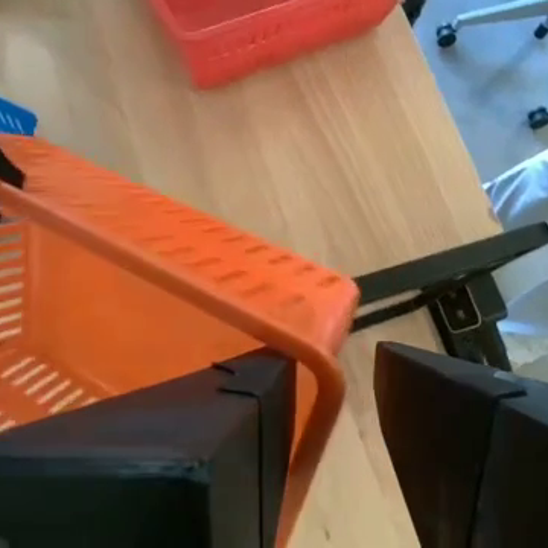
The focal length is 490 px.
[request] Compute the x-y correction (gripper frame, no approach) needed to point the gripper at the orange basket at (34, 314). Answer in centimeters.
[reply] Shift 12.5 cm left and 3.2 cm down.
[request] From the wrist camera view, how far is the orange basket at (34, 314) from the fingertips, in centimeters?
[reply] Close to 16.4 cm.
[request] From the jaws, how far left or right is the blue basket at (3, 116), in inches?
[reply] 9.2 in left.
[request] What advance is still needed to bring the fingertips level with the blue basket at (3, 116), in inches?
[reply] 11.7 in.
